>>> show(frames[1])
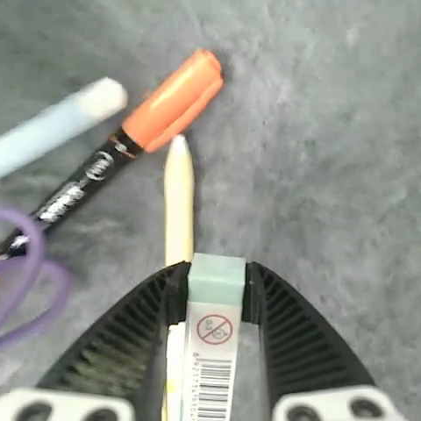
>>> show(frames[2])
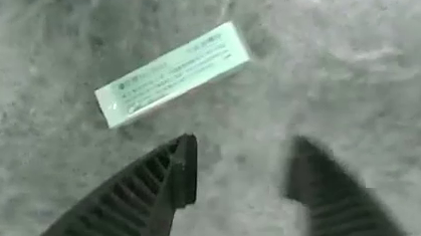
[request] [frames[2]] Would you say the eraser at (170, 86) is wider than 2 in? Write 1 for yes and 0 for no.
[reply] 0
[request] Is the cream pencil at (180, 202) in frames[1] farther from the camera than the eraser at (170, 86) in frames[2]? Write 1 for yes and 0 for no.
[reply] 0
